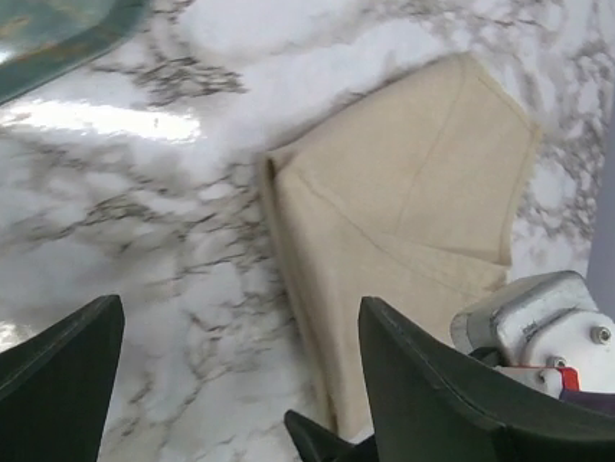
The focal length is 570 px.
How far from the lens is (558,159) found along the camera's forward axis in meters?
0.625

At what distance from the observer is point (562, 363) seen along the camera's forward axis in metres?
0.171

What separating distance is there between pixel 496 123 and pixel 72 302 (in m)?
0.398

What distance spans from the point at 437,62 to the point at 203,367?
29.2cm

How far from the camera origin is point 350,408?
405mm

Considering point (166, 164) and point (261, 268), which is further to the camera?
point (261, 268)

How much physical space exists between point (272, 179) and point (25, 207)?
14.1 centimetres

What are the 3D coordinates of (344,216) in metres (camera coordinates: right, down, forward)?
(0.025, -0.010, 0.390)

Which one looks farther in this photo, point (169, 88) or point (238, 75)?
point (238, 75)

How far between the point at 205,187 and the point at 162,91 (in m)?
0.058

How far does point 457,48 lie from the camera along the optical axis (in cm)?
46.5

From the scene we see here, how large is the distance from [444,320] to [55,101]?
0.371m

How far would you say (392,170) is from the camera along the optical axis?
0.416 metres

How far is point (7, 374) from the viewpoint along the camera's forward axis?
0.290 feet

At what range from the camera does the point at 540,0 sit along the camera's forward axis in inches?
21.59

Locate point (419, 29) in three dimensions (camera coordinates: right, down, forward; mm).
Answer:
(83, -150, 428)

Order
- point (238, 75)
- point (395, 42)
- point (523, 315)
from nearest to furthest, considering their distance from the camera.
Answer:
1. point (523, 315)
2. point (238, 75)
3. point (395, 42)

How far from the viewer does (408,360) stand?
0.102 meters

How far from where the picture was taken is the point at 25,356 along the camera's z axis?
3.83 inches

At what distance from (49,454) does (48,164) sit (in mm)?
189

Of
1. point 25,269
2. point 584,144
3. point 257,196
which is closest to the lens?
point 25,269

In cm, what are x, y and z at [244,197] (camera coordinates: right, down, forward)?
(-3.8, -2.0, 33.6)

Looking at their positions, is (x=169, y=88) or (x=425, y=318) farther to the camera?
(x=425, y=318)
